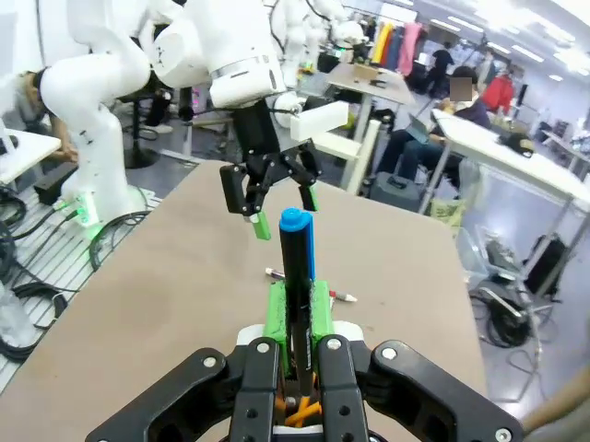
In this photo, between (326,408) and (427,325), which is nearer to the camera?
(326,408)

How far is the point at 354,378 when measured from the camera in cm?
8.4

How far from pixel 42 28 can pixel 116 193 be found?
6.229 feet

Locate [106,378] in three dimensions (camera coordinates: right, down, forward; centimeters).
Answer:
(-21.6, 17.0, 31.3)

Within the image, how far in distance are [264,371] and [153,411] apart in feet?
0.109

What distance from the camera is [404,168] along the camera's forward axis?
2.372 m

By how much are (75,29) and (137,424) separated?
0.718m

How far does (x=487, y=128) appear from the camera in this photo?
2085 mm

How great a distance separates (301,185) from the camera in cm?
46.0

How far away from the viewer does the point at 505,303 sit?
166.9 cm

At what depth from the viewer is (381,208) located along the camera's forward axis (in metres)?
0.721

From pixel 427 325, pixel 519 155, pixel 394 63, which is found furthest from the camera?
pixel 394 63

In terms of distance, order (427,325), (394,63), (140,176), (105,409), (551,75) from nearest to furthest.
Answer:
(105,409)
(427,325)
(140,176)
(394,63)
(551,75)

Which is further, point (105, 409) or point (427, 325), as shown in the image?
point (427, 325)

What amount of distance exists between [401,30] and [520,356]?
343.2cm

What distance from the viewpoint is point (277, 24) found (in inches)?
76.59

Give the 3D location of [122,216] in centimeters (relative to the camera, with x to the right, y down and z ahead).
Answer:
(-40.1, -2.8, 70.3)

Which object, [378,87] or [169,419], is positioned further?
[378,87]

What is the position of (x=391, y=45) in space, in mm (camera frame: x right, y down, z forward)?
(1079, -2079, 3291)

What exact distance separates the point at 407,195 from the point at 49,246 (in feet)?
5.593

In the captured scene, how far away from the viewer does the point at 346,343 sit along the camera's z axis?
0.099 m

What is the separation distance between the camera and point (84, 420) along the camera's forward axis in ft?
0.863

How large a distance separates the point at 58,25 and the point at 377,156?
2836mm
